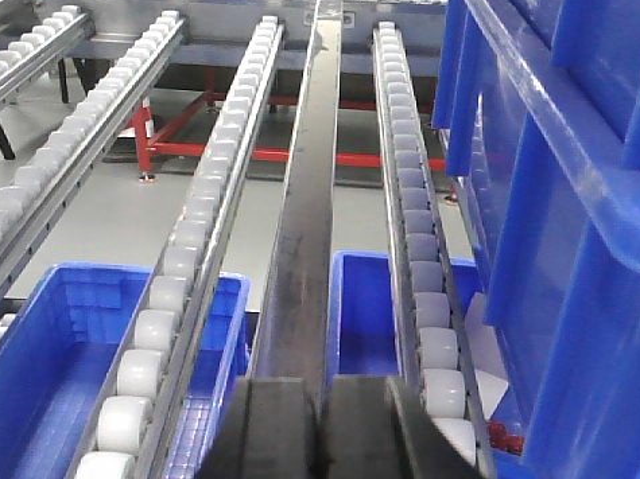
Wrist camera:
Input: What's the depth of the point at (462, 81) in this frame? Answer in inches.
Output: approx. 20.4 in
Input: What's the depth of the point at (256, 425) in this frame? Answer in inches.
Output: approx. 3.9 in
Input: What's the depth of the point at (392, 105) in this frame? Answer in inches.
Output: approx. 28.6 in
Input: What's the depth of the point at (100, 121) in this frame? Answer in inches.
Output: approx. 26.5 in
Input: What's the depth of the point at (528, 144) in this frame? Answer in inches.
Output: approx. 12.8 in
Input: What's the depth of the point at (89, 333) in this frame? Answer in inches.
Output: approx. 44.6 in
